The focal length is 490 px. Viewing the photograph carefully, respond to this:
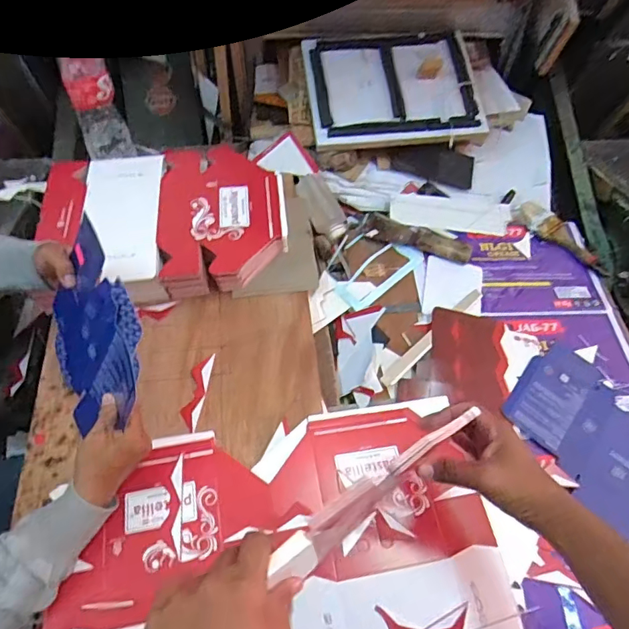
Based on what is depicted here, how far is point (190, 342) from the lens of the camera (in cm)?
74.9

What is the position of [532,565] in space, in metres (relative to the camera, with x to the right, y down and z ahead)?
(0.277, 0.318, 0.616)

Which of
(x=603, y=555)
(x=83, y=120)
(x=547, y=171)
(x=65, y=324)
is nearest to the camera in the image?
(x=603, y=555)

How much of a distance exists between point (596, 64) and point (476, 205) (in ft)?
1.782

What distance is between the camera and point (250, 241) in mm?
772

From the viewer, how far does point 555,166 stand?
1077 millimetres

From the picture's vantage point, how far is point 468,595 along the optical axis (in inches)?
22.69

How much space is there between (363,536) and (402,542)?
0.049m

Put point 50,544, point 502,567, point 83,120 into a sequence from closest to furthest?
point 50,544
point 502,567
point 83,120

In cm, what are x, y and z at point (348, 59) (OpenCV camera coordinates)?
(7.0, -53.1, 100.9)

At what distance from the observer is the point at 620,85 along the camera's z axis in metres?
1.208

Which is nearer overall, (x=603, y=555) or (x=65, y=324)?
(x=603, y=555)

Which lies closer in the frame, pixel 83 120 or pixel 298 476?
pixel 298 476

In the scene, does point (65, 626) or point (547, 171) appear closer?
point (65, 626)

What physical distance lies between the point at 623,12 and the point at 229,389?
3.733ft

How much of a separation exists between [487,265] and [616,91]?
73.1 centimetres

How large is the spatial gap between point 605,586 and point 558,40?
101.1cm

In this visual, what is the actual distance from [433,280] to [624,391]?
0.339 metres

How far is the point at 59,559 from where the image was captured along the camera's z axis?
535 millimetres

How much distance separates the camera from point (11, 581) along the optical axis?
519 millimetres

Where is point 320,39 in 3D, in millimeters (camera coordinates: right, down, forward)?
(13, -569, 1004)

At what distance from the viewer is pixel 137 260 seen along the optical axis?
73.0 centimetres

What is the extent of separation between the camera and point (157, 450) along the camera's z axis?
2.098 ft
